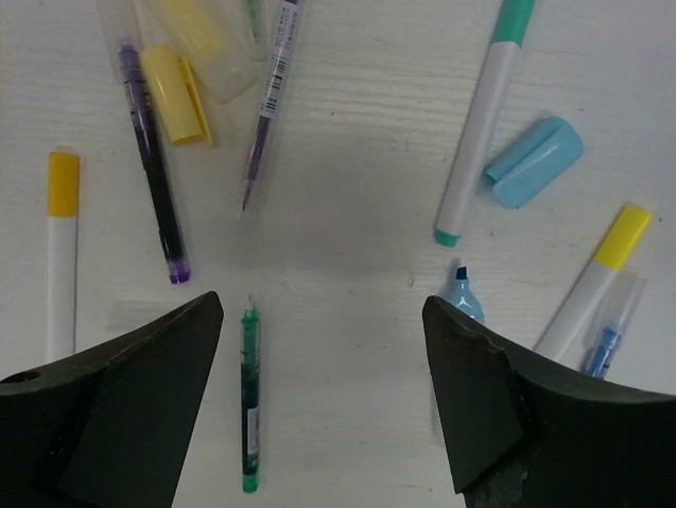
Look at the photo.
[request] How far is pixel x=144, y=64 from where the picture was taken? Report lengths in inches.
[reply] 7.0 in
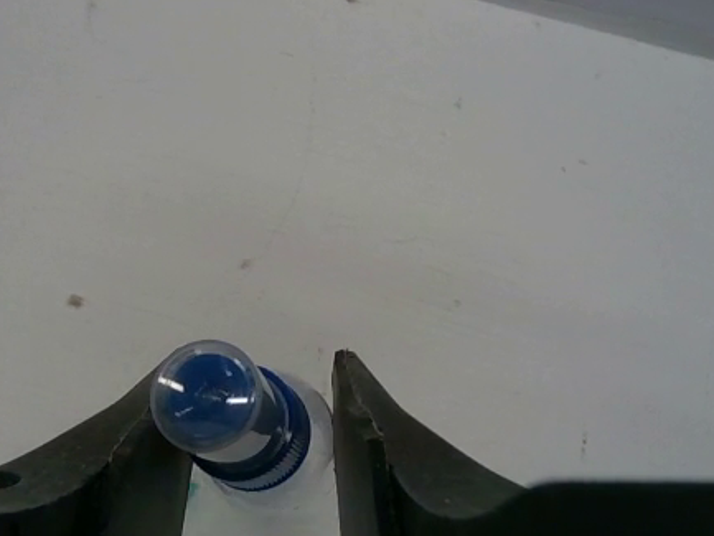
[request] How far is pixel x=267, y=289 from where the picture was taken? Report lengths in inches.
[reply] 10.8 in
